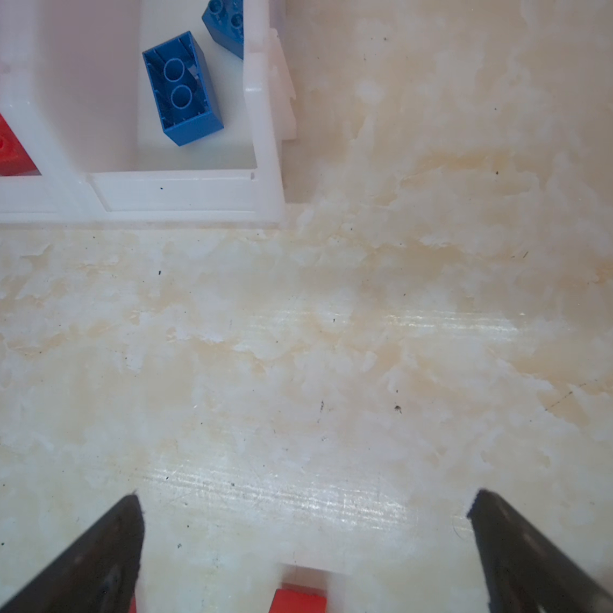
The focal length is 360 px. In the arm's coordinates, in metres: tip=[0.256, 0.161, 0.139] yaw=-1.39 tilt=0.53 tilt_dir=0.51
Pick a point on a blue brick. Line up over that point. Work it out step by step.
Blue brick: pixel (175, 61)
Spot straight below the gripper: (341, 404)
Offset right in the picture ≈ -0.094 m
Offset up in the picture ≈ 0.189 m
Picture right, in the arm's axes = (cos(yaw), sin(yaw)) = (cos(-1.39), sin(-1.39)) = (0.180, -0.984)
Picture up, in the arm's axes = (-sin(yaw), cos(yaw)) = (0.984, 0.180)
Move = offset right * picture right + offset up * picture up = -0.094 * (0.180, -0.984) + 0.189 * (0.984, 0.180) = (0.169, 0.127) m
New position = tip + move = (0.256, 0.161) + (0.169, 0.127) = (0.425, 0.288) m
Length of the move = sqrt(0.169^2 + 0.127^2) = 0.211 m
Lined up to begin with (within 0.02 m)? 0.211 >= 0.02, so no
